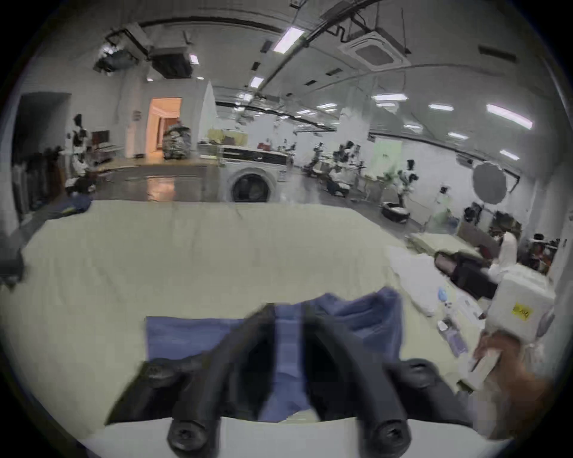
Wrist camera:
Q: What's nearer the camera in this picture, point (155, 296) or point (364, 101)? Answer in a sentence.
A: Depth-wise, of point (155, 296) and point (364, 101), the nearer is point (155, 296).
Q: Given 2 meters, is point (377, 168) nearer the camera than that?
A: No
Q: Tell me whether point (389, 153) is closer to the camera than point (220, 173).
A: No
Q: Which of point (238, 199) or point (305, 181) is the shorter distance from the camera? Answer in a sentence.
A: Depth-wise, of point (238, 199) and point (305, 181), the nearer is point (238, 199).
